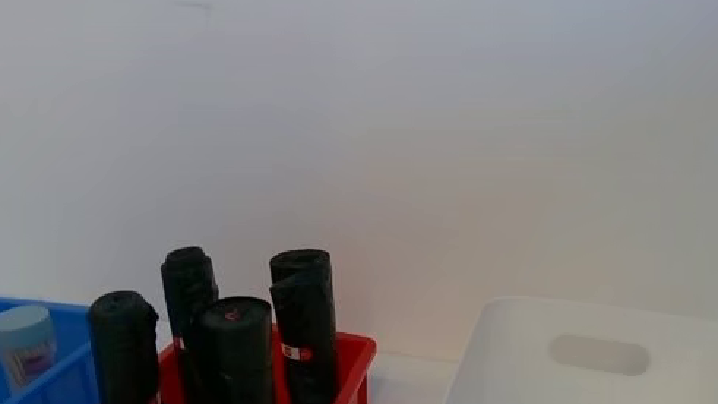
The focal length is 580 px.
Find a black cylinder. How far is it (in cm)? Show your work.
Position in the image: (301, 275)
Edge pixels: (282, 346), (335, 342)
Size in the image = √((335 - 282)² + (346 - 342)²) = 53 px
Actual size ≈ 4.2 cm
Depth = focal length · actual size / size in the image = 580 · 4.2 / 53 = 46.0 cm
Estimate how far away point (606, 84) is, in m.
0.477
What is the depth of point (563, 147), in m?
0.504
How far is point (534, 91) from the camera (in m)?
0.494
